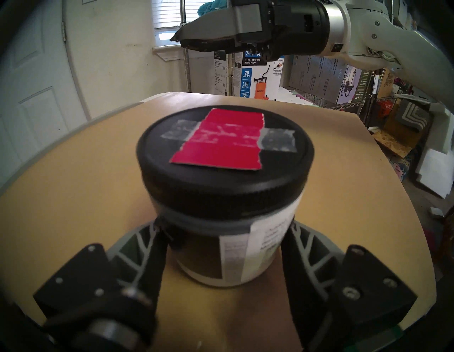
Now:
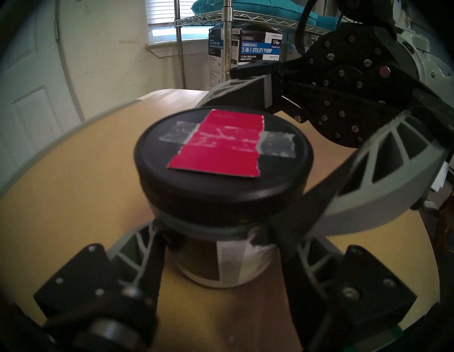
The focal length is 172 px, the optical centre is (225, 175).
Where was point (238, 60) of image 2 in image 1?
[242, 64]
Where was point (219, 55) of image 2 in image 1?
[224, 58]
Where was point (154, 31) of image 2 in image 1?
[161, 35]
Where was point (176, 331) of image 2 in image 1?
on the gripper
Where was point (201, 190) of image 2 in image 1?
moved
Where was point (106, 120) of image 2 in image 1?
[109, 121]
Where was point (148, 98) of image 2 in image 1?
[151, 100]
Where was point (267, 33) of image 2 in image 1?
hidden
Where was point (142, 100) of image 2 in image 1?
[146, 102]
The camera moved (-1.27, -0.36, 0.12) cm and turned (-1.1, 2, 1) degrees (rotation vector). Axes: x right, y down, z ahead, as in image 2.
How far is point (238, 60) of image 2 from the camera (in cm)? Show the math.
Match in image 1: (242, 64)
Lens distortion: too large to triangulate
Depth ≈ 57.6 cm
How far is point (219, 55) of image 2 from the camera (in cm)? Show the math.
Match in image 1: (224, 58)
Lens distortion: too large to triangulate
Depth ≈ 64.5 cm
